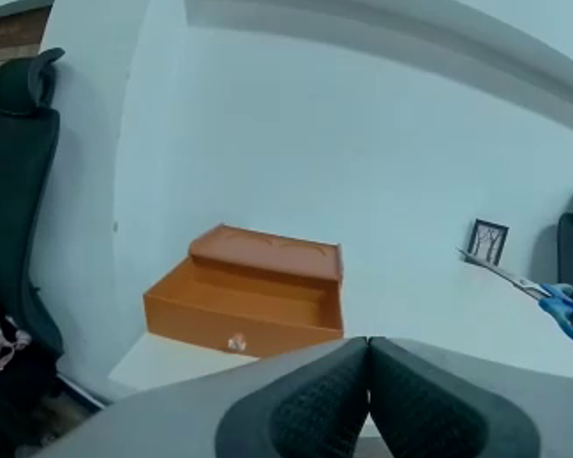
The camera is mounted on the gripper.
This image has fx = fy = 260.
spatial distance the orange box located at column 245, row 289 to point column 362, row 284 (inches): 10.2
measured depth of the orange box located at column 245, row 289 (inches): 18.7
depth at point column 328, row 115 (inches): 30.4
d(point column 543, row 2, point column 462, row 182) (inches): 27.5
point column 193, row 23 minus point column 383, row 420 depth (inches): 26.6
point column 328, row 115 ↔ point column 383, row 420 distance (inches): 31.9
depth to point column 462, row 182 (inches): 29.5
